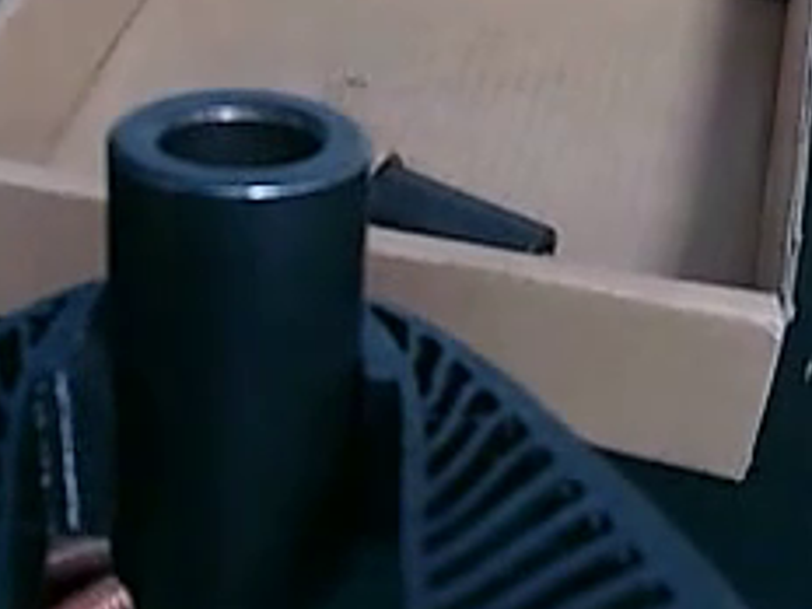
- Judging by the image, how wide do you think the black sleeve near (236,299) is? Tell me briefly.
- Around 1.8 centimeters across.
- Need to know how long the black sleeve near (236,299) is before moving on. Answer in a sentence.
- It measures roughly 3.9 centimeters.
